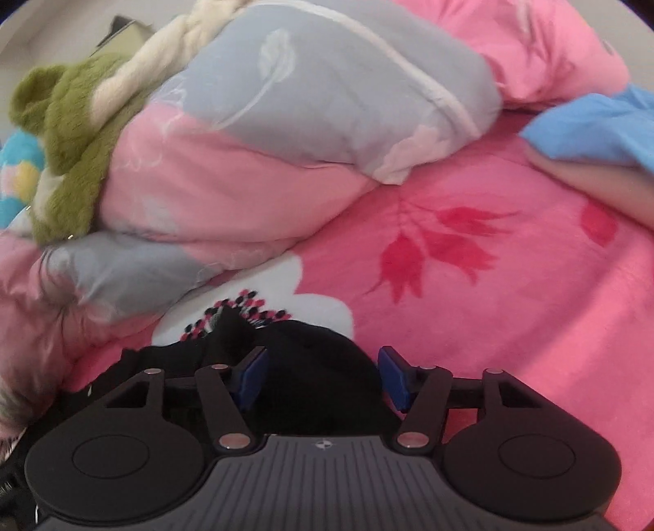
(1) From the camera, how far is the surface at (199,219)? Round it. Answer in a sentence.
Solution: The z-distance from the camera to the surface at (199,219) is 26cm.
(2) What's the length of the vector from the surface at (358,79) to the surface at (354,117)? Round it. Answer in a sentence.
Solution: The straight-line distance between the surface at (358,79) and the surface at (354,117) is 4cm.
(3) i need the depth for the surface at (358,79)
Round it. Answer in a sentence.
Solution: The surface at (358,79) has a depth from the camera of 23cm.
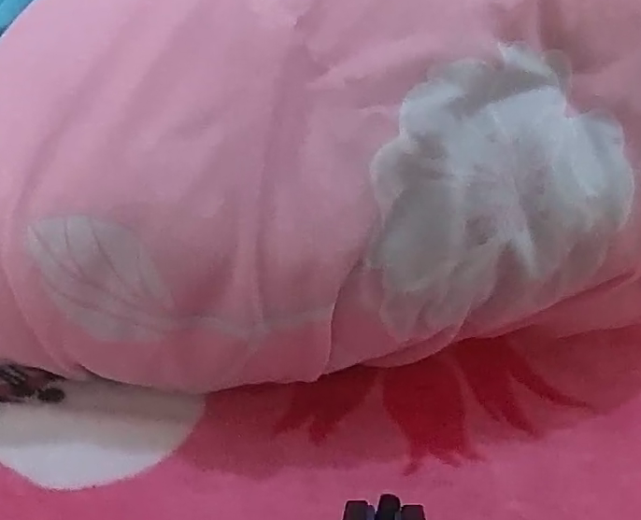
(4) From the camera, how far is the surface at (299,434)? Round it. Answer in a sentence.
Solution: The z-distance from the camera to the surface at (299,434) is 26cm.
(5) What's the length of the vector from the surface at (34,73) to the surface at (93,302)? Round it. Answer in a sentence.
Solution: The straight-line distance between the surface at (34,73) and the surface at (93,302) is 8cm.
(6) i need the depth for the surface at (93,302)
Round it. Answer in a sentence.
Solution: The surface at (93,302) has a depth from the camera of 21cm.
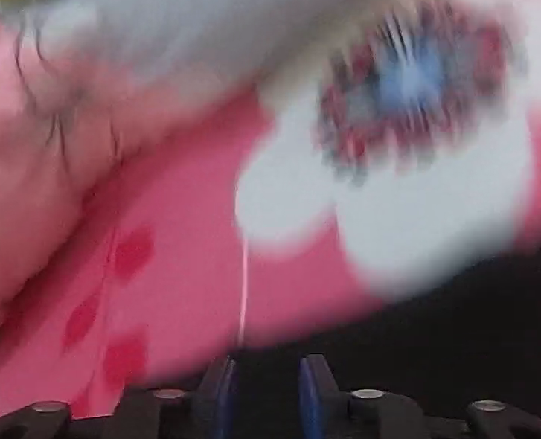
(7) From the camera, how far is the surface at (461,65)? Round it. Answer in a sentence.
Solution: The z-distance from the camera to the surface at (461,65) is 27cm.
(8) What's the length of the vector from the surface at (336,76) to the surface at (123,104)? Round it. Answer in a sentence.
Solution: The straight-line distance between the surface at (336,76) and the surface at (123,104) is 16cm.
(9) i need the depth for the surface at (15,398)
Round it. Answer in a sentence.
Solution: The surface at (15,398) has a depth from the camera of 38cm.
